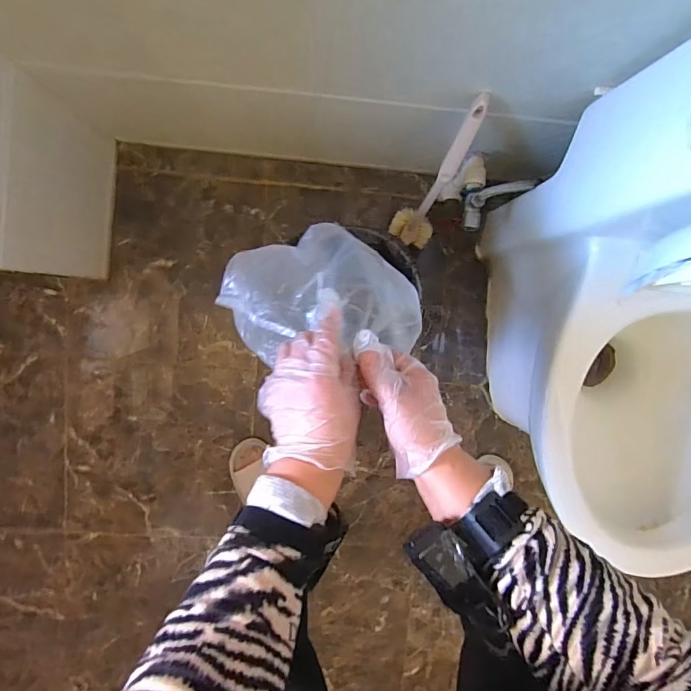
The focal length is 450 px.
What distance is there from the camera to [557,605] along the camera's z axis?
0.322 metres

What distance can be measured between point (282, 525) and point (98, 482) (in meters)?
0.833

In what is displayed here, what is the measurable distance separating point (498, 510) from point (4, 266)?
0.713 metres

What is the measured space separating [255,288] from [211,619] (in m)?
0.321

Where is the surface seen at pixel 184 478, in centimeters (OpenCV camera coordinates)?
(-36.4, 30.1, 101.1)

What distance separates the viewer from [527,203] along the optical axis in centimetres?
74.4

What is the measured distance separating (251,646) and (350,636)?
0.958 meters

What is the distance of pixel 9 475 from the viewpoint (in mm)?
996

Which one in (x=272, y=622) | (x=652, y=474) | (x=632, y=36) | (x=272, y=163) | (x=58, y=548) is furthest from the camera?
(x=58, y=548)

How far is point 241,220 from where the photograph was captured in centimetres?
95.2

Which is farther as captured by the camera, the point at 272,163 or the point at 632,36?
the point at 272,163

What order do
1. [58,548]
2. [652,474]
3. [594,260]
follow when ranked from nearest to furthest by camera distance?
[594,260], [652,474], [58,548]

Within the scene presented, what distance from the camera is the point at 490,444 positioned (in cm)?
103.5

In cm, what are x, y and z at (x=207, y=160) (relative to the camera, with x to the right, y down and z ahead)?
(-28.2, -37.9, 91.9)

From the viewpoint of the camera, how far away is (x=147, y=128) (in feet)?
2.670

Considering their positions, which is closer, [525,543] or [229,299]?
[525,543]

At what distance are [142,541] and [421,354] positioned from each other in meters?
0.766

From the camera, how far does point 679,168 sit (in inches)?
16.36

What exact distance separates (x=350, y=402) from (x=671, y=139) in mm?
393

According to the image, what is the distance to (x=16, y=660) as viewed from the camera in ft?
3.442

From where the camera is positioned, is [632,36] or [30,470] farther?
[30,470]

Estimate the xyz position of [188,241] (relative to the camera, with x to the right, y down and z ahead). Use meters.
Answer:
(-0.332, -0.221, 0.950)

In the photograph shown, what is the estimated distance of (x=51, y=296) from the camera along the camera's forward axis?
3.082 feet
